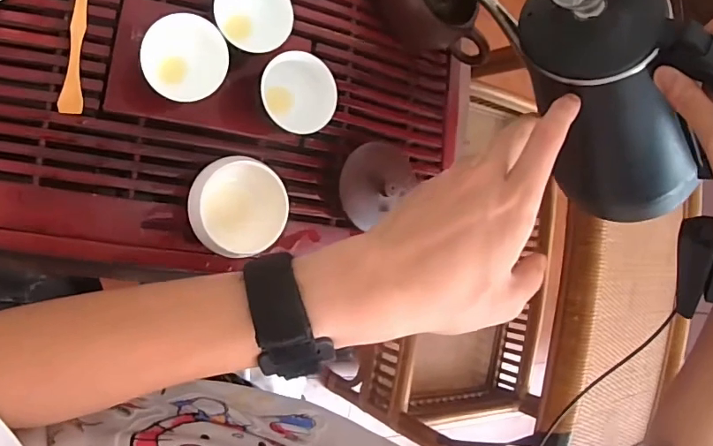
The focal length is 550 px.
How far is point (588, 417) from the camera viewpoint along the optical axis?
740 mm

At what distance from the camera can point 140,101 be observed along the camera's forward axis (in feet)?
1.074

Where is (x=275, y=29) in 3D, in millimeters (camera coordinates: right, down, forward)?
(-49, -125, 335)

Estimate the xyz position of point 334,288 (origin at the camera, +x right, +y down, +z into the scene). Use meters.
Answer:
(-0.010, 0.029, 0.242)

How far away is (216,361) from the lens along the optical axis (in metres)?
0.233

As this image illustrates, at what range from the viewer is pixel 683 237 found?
1.047 feet

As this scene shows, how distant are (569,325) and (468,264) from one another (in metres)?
0.537

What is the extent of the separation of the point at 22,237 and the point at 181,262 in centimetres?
10.6

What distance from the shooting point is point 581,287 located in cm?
70.6

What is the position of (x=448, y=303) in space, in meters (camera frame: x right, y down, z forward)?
(0.044, 0.038, 0.254)

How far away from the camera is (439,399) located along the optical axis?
1.251 metres

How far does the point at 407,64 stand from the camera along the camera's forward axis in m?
0.443

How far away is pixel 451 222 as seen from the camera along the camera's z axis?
0.864ft

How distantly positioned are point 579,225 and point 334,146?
453 mm

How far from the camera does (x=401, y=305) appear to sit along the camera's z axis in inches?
9.67

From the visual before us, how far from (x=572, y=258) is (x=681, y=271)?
0.405 meters
